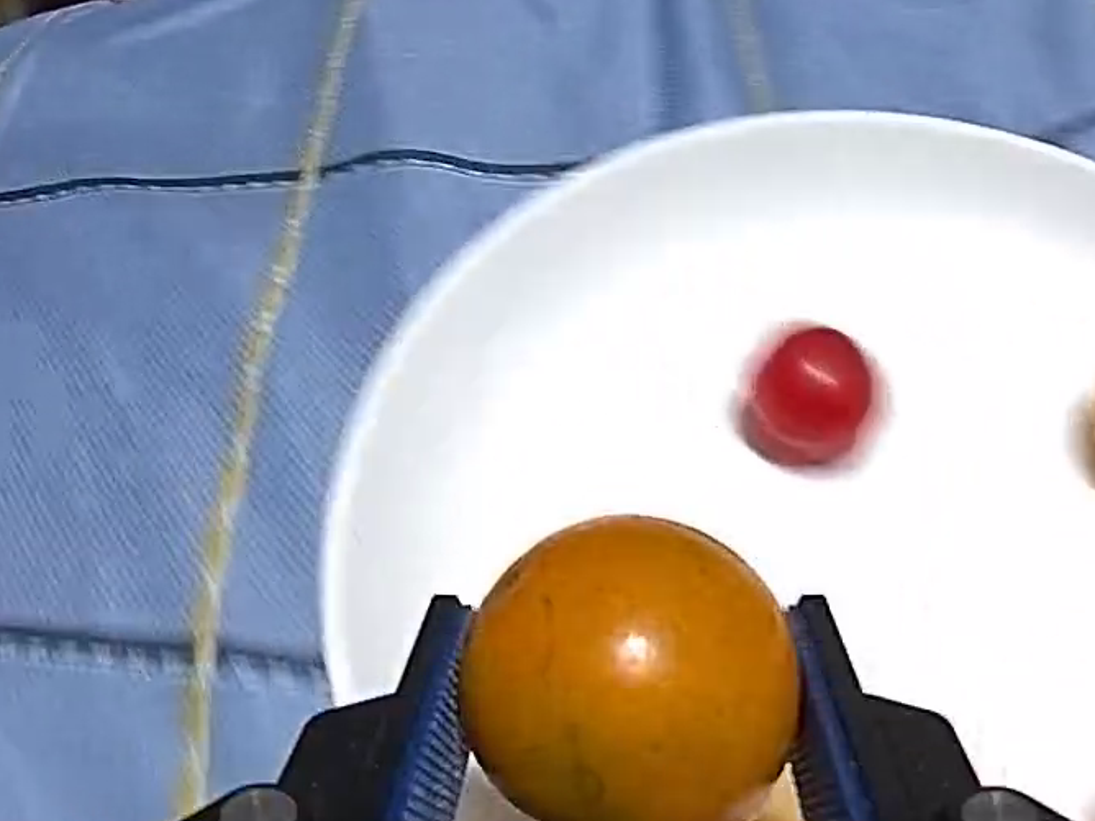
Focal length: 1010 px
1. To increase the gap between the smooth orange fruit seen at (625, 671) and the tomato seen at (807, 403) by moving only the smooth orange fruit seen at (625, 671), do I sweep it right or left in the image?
left
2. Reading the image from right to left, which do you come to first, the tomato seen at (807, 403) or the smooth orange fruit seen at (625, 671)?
the tomato
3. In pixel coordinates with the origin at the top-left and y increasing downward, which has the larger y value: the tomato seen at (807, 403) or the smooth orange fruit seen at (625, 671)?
the smooth orange fruit
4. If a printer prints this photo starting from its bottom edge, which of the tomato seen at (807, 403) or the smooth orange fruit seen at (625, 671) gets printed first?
the smooth orange fruit
